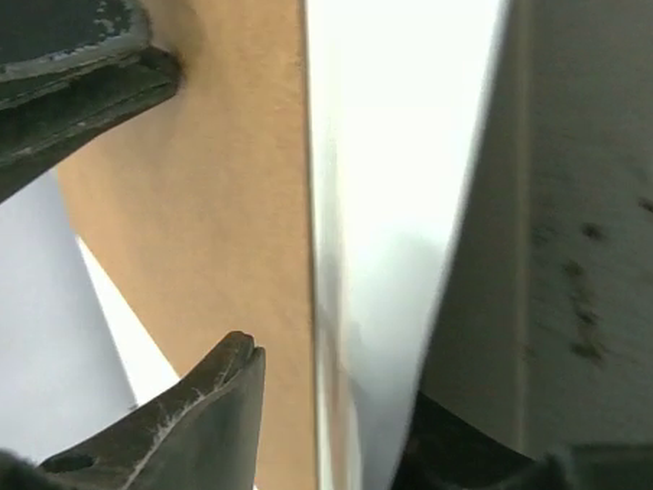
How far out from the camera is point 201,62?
16.6 centimetres

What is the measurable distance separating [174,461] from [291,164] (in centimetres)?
8.5

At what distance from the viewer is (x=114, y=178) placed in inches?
11.84

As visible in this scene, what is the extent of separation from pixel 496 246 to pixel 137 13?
0.10m

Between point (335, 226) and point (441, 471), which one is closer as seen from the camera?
point (441, 471)

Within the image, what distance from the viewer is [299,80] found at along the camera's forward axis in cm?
12.8

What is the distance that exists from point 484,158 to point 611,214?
0.02 meters

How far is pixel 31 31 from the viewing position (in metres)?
0.15

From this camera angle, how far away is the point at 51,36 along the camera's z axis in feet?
0.48

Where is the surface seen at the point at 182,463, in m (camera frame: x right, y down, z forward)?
(-0.017, 0.026, 0.072)

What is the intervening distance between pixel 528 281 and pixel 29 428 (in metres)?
0.52

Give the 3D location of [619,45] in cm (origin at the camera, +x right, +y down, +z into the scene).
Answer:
(3.3, -2.2, 7.1)

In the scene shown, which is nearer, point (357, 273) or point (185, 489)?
point (185, 489)

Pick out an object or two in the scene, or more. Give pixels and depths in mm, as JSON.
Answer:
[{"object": "panel", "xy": [236, 211], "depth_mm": 182}]

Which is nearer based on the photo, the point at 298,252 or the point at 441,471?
the point at 441,471

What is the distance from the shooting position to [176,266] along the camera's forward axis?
26.1 cm

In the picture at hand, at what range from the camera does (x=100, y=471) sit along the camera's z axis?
0.220ft

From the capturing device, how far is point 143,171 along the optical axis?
9.95 inches
